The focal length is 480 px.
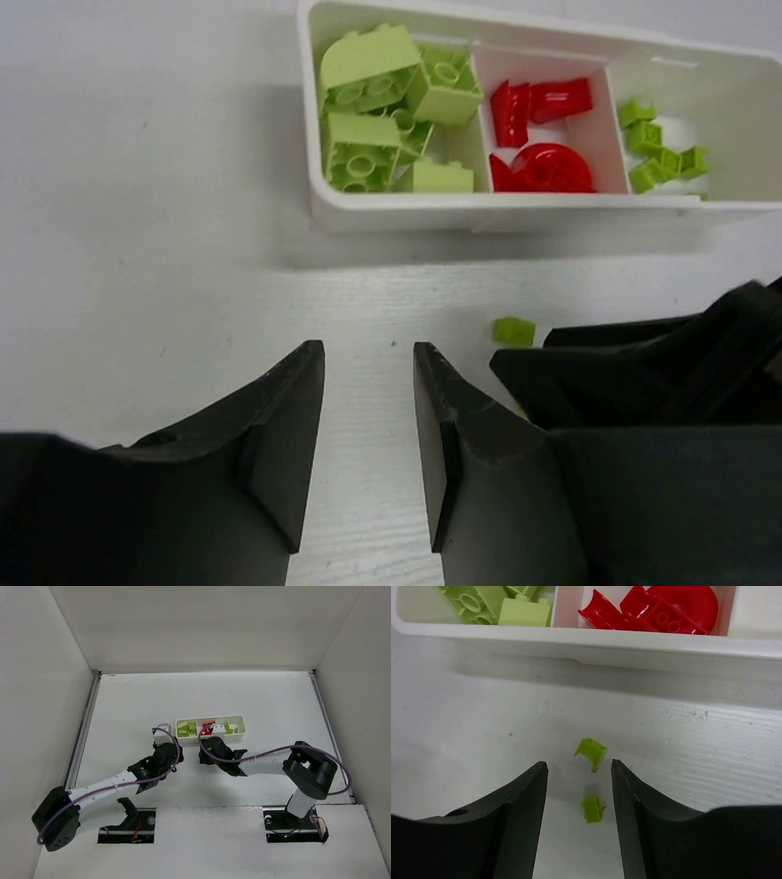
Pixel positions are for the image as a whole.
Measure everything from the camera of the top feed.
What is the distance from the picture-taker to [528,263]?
282mm

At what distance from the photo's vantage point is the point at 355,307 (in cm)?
24.6

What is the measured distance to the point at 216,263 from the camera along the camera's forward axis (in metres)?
0.229

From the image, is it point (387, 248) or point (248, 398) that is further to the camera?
point (387, 248)

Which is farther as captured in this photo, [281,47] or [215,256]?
[281,47]

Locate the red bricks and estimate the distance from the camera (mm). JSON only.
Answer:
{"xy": [550, 167], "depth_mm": 266}

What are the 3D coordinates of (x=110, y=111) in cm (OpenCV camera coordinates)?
(-13.5, -9.0, 22.5)

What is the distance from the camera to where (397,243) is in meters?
0.259

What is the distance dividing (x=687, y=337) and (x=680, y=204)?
124mm

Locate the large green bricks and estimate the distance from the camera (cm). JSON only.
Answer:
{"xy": [380, 109], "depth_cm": 23.9}

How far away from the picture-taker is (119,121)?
0.225 m

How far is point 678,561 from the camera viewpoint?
28mm

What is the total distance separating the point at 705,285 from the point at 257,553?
34.3 centimetres

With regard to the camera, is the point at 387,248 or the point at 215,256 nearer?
the point at 215,256

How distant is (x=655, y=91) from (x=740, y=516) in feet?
1.121

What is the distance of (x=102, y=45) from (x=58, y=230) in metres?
0.094

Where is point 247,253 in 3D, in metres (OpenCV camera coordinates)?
(-0.072, -0.023, 0.234)

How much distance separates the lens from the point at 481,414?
0.289 feet

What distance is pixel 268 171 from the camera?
9.58 inches
